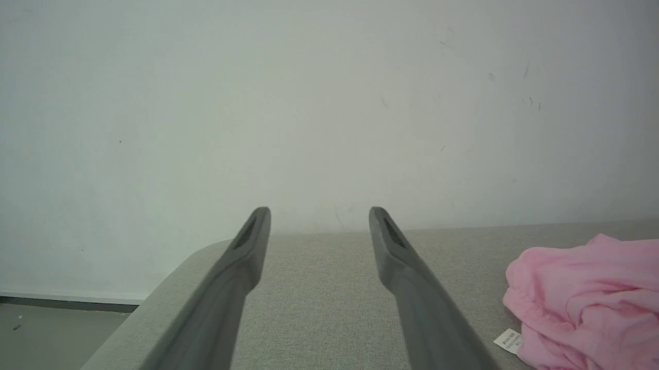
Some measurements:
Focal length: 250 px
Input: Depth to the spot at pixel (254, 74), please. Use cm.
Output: 52.1 centimetres
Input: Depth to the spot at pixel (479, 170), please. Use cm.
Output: 53.8 centimetres
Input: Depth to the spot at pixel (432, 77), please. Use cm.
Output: 48.0 centimetres
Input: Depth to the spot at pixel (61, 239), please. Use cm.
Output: 76.8 centimetres
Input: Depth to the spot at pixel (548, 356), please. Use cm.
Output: 18.8 centimetres
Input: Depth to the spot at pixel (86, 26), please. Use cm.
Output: 52.3 centimetres
